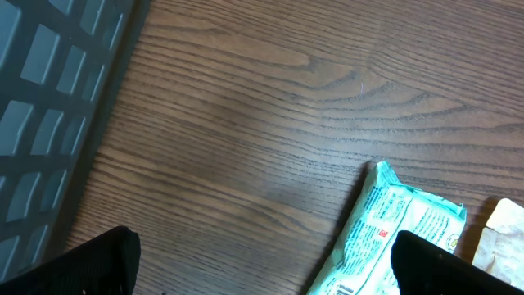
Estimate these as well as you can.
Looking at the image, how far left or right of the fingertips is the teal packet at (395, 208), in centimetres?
right 9.2 centimetres
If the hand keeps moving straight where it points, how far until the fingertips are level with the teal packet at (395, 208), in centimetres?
7.4 centimetres
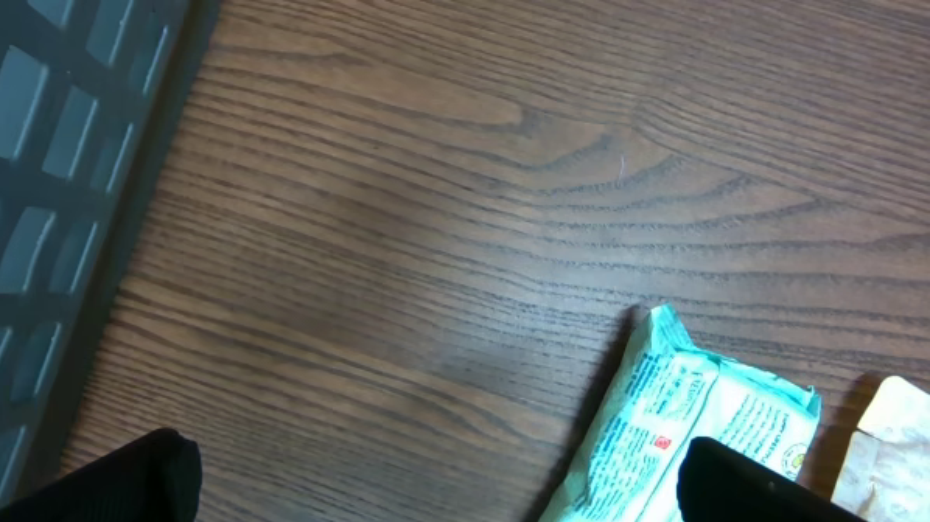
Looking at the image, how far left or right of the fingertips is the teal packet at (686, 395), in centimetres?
right 9.2 centimetres
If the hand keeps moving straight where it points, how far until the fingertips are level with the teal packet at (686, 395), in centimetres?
7.4 centimetres
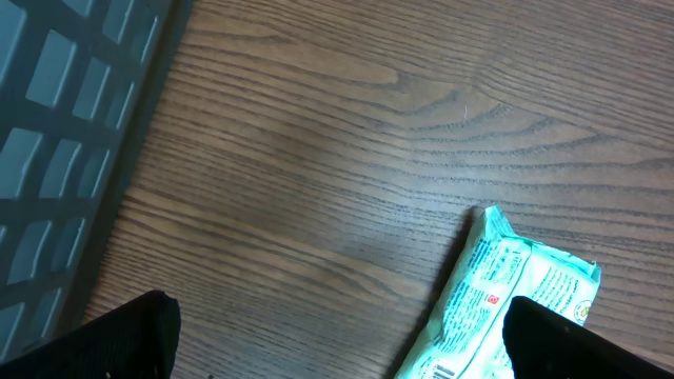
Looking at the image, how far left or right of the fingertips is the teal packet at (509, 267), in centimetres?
right 9.2 centimetres
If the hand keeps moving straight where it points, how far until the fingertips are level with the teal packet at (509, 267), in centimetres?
7.4 centimetres
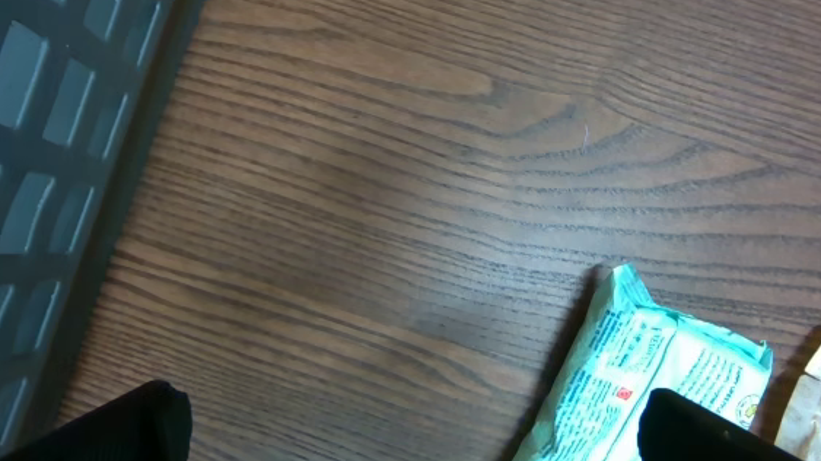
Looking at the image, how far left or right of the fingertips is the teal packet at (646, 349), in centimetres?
right 9.2 centimetres
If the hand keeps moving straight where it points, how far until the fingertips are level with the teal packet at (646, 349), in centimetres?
7.4 centimetres
